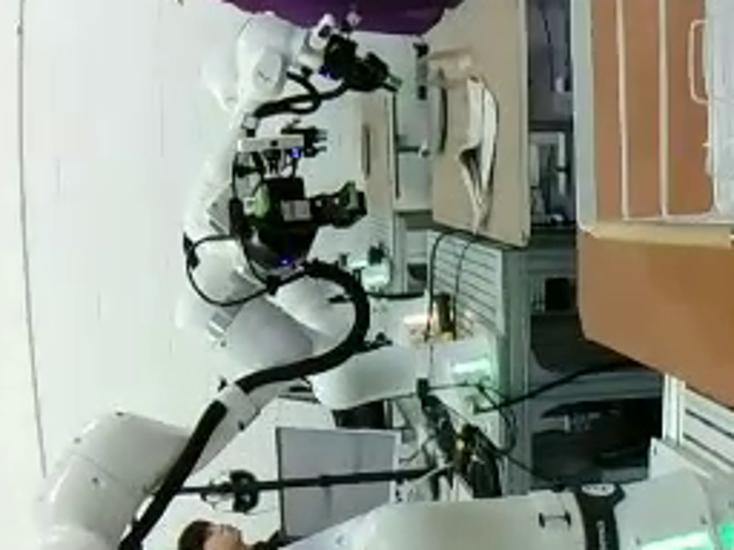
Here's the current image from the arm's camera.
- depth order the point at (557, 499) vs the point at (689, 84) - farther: The point at (557, 499).
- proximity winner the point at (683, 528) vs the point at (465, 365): The point at (683, 528).
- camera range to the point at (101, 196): 553 cm.
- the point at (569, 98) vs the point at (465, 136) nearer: The point at (569, 98).
